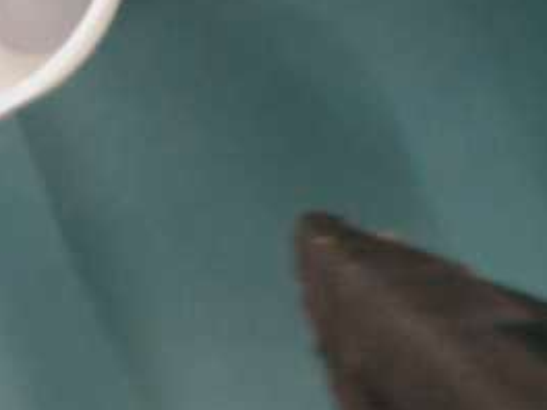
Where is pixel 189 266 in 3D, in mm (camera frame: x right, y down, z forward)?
(-20, 14, 305)

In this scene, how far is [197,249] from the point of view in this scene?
1.001 feet

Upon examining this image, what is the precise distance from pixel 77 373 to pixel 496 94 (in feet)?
0.384

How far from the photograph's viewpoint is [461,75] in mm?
302

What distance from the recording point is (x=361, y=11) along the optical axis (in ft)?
1.000

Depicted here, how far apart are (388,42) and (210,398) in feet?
0.303

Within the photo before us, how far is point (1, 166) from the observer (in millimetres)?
311

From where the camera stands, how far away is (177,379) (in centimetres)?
30.4

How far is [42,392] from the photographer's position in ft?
1.007

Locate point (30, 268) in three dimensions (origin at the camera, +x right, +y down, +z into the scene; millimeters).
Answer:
(-58, 15, 309)

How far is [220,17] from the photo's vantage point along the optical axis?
12.13 inches

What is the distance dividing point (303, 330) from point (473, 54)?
74 millimetres

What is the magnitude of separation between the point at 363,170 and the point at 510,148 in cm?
3.3

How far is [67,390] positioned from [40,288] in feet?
0.083

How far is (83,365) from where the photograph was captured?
0.306 metres

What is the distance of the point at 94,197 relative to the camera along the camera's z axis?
30.8 cm

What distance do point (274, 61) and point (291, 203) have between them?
3.4 cm

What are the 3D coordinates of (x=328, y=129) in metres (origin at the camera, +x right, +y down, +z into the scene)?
(0.012, -0.017, 0.304)
